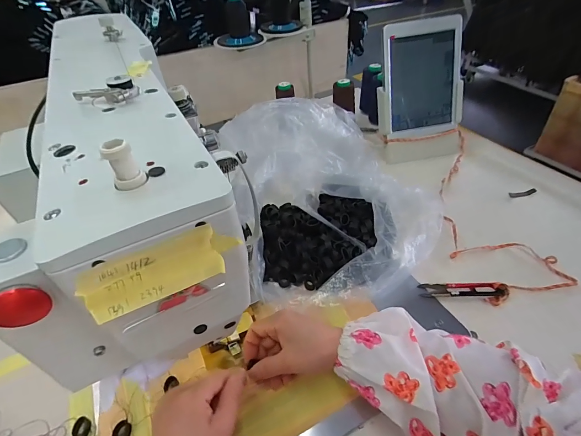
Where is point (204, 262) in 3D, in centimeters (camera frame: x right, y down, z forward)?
(-5.6, 3.0, 21.7)

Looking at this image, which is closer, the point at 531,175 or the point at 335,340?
the point at 335,340

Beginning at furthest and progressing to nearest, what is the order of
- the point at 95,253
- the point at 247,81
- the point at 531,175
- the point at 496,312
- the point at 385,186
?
the point at 247,81 > the point at 531,175 > the point at 385,186 > the point at 496,312 > the point at 95,253

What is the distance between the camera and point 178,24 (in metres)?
0.839

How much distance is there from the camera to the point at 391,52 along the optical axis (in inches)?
22.81

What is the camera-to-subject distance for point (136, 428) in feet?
1.111

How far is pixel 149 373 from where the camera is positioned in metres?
0.305

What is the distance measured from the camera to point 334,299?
0.422 m

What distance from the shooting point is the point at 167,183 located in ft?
0.706

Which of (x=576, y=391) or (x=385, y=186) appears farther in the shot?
(x=385, y=186)

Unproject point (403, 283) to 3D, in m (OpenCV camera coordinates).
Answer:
(0.157, 0.091, 0.450)

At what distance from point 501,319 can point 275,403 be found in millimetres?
292

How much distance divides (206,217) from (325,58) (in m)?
1.133

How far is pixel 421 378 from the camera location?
0.930 ft

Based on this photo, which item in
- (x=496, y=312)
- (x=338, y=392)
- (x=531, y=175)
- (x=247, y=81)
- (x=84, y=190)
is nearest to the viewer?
(x=84, y=190)

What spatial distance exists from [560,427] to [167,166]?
0.339m

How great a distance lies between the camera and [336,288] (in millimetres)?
426

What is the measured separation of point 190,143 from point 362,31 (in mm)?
1134

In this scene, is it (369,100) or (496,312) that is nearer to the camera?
(496,312)

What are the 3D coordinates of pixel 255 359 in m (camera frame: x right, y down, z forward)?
(-0.039, 0.155, 0.361)

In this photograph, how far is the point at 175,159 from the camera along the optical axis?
0.777 ft

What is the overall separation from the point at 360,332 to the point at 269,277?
6.86 inches
